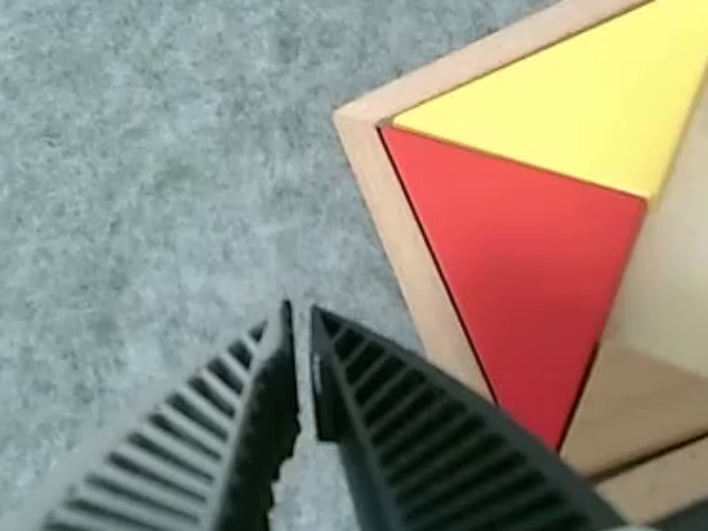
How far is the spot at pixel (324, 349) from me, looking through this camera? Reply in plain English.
Somewhere near 4.9 inches.

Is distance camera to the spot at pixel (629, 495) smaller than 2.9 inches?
No.

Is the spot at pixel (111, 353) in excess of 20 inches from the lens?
No.

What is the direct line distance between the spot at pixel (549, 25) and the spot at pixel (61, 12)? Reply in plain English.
It comes to 6.2 inches.

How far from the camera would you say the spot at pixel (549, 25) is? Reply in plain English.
Close to 8.4 inches.

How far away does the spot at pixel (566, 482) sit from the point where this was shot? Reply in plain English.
3.5 inches.

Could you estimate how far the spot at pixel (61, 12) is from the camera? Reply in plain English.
Around 10.9 inches.

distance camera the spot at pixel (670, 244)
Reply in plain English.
Looks like 7.3 inches.

